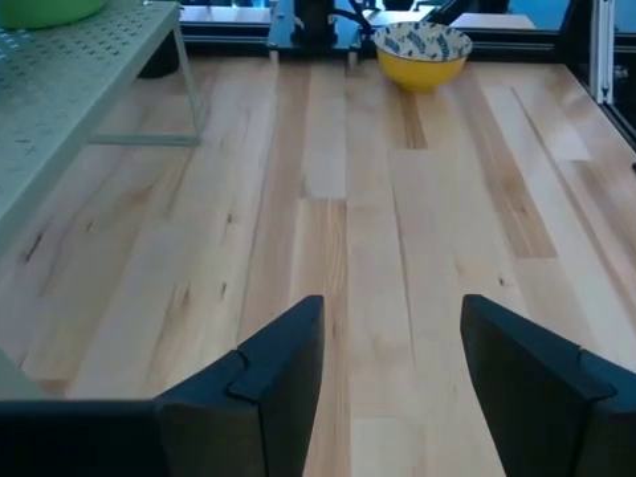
### How distant is the spot at (x=25, y=160) from the spot at (x=563, y=119) in inches? Tell me briefly.
Close to 20.4in.

### what is distance between the spot at (x=146, y=260) and the spot at (x=281, y=300)
Measure in inches. Tell me briefly.
Best guess: 4.6in.

### The spot at (x=563, y=119) — depth in inches? Answer in a sentence.
That's 19.1in.

### Find the depth of the spot at (x=261, y=241). Measure in inches. Tell me briefly.
Maybe 14.3in.

### What's the z-distance of the spot at (x=280, y=304) from the camera in inches? Answer in a sentence.
The spot at (x=280, y=304) sits about 12.6in away.

